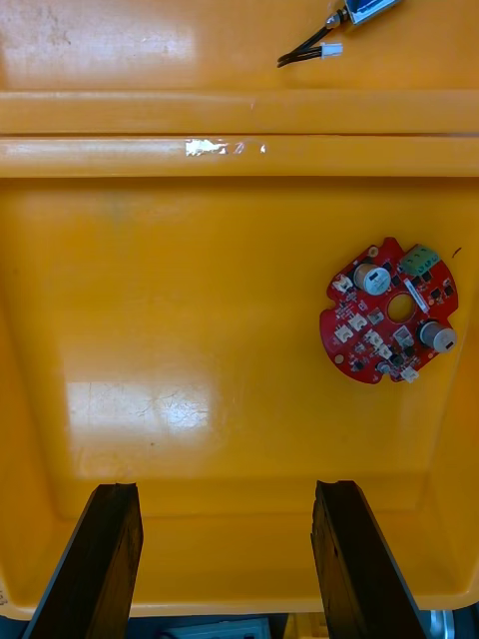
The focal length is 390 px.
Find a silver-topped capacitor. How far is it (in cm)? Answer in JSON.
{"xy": [436, 335], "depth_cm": 23.6}
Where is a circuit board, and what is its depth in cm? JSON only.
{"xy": [361, 335], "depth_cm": 24.3}
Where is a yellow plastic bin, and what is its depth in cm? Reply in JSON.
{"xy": [165, 272], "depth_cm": 23.8}
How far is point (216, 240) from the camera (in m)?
0.231
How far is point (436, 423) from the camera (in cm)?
29.0
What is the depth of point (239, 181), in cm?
21.8
